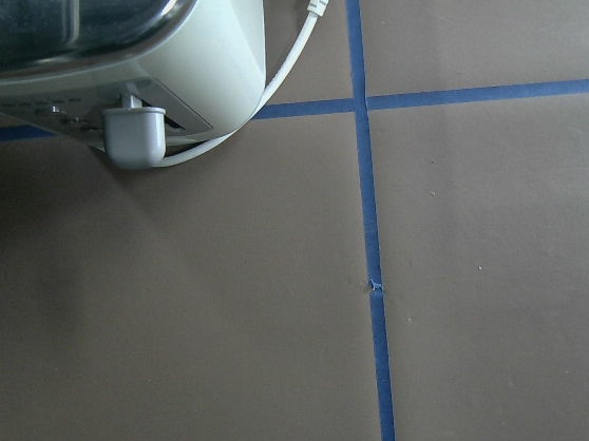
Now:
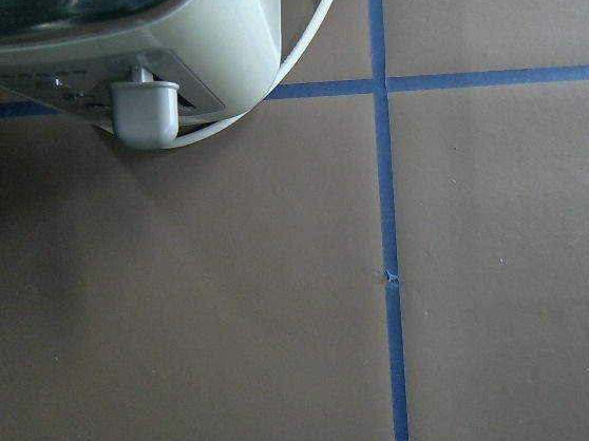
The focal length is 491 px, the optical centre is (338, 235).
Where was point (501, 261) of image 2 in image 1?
[480, 268]
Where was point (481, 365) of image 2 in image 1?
[464, 369]
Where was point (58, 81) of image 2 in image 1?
[55, 108]
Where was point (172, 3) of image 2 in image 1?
[157, 38]
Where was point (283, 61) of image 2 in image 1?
[268, 84]
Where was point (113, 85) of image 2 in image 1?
[105, 112]
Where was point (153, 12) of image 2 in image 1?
[140, 46]
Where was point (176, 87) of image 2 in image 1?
[163, 111]
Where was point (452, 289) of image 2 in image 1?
[433, 296]
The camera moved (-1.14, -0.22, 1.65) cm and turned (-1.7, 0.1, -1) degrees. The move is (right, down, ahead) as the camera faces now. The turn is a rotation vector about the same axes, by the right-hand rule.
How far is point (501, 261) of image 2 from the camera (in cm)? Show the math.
Match in image 1: (480, 268)
Lens distortion: small
With the camera's turn undone = (480, 268) rotated by (1.7, -0.1, 1) degrees = (478, 256)
Parallax in x = 478 - 501 = -23 px
Pixels from centre = 478 - 338 = 140 px
Depth = (focal length * move right - pixels from centre * move ahead) / parallax = (491 * (-1.14) - 140 * 1.65) / (-23) = (-559.74 - 231) / (-23) = -790.74 / (-23) = 34.4 cm
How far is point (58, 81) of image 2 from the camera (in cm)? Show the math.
Match in image 1: (55, 108)
Lens distortion: small
With the camera's turn undone = (55, 108) rotated by (1.7, -0.1, 1) degrees = (54, 87)
Parallax in y = 87 - 81 = 6 px, too small to triangulate
Estimated depth ≈ 20.3 cm
